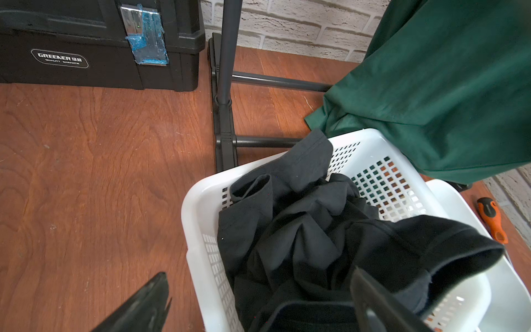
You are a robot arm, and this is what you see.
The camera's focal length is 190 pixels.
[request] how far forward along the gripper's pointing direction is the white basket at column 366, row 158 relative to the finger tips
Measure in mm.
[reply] 252 mm
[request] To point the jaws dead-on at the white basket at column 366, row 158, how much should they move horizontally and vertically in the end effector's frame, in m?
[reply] Right by 0.192 m, down by 0.046 m
